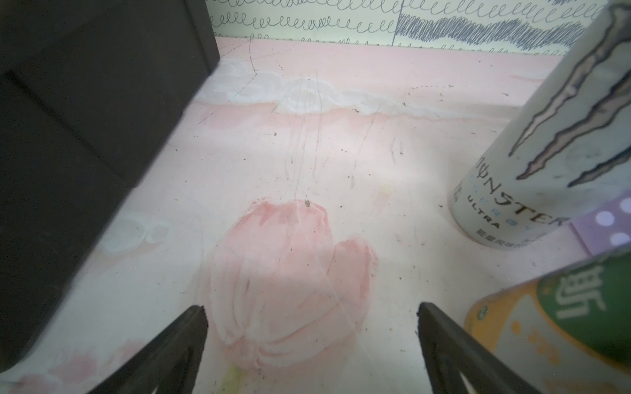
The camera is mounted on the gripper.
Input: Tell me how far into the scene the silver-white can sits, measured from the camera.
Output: 10.4 centimetres
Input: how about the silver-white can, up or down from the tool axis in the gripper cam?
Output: up
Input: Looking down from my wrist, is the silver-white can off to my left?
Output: no
